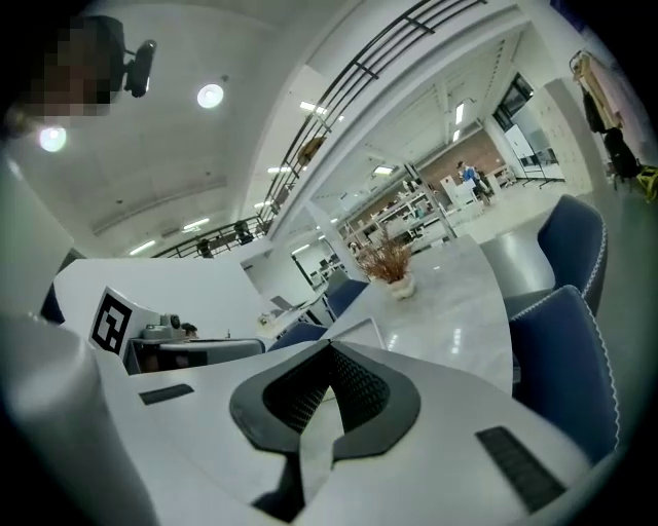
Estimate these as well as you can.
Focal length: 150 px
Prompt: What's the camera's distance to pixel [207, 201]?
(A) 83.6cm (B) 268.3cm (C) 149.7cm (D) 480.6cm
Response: D

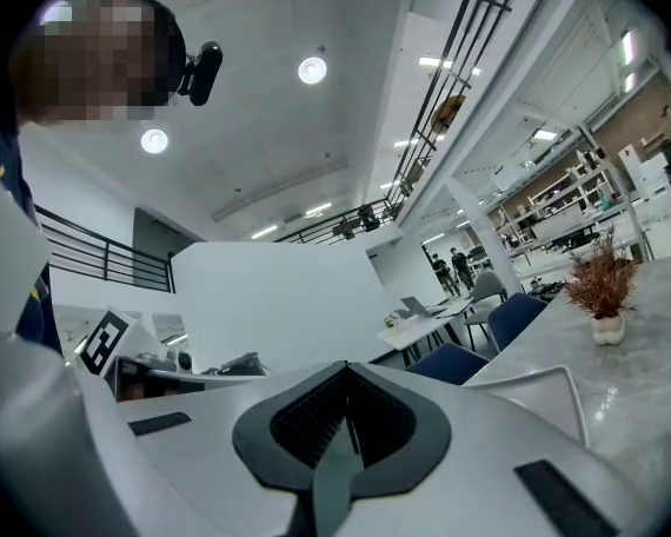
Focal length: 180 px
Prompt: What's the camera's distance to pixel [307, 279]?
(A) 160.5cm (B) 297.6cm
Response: B

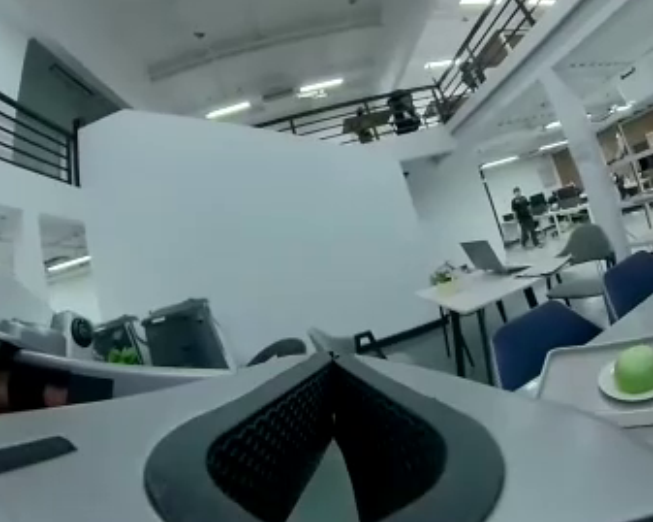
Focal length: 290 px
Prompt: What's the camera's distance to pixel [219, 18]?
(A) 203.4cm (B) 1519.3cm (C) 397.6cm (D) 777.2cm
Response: C

